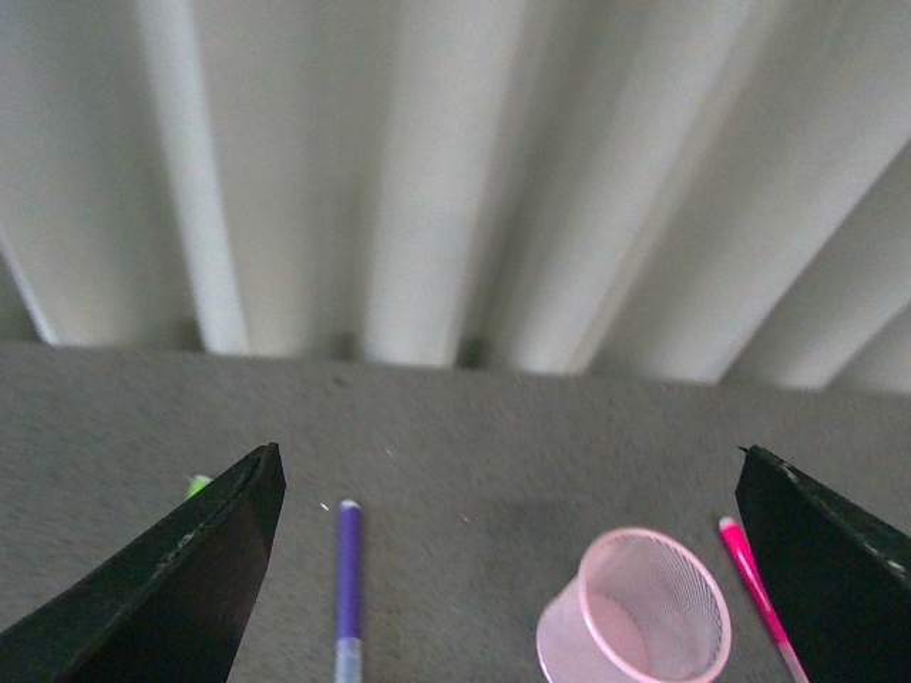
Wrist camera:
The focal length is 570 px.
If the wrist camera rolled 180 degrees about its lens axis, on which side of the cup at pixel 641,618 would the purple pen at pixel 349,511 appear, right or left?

Right

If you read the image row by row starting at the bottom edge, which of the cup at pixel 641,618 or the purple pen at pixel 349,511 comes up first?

The cup

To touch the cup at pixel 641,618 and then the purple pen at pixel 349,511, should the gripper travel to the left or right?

Left

